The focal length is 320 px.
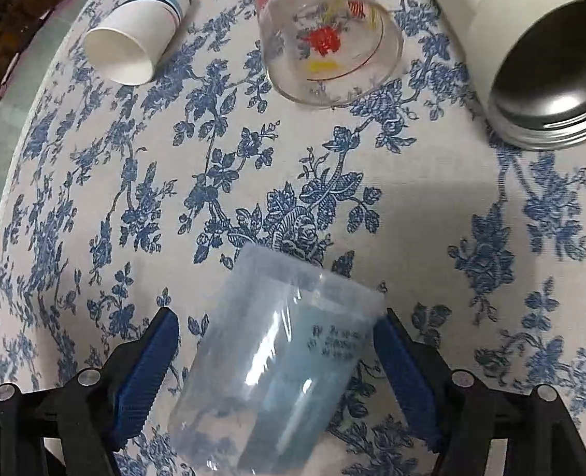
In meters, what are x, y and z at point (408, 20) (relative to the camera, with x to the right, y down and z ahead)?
(0.074, -0.134, 0.156)

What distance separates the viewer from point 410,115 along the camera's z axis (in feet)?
0.473

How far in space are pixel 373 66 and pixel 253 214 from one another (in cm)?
10.4

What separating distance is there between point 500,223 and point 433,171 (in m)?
0.039

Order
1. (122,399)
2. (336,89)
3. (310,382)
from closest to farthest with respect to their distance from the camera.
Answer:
(122,399)
(310,382)
(336,89)

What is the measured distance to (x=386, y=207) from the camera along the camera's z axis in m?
0.140

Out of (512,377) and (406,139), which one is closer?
(512,377)

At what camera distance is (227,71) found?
0.630 ft

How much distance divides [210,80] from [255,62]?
35mm

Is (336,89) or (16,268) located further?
(16,268)

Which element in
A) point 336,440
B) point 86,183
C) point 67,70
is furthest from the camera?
point 67,70

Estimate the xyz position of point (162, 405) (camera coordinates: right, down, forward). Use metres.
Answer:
(-0.074, 0.098, 0.156)

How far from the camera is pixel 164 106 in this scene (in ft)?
0.674

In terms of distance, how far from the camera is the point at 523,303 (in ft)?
0.361

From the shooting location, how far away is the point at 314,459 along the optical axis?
124mm

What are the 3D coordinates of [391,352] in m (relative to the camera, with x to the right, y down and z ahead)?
(0.032, 0.037, 0.096)

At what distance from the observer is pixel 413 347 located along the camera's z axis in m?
0.090

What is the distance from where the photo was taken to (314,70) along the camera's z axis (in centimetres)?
16.5

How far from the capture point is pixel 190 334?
15.9 centimetres

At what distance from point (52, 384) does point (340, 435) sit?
24.1 cm

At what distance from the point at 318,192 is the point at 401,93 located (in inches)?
2.76

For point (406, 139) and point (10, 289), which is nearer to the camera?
point (406, 139)

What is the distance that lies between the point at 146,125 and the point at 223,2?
0.133 metres
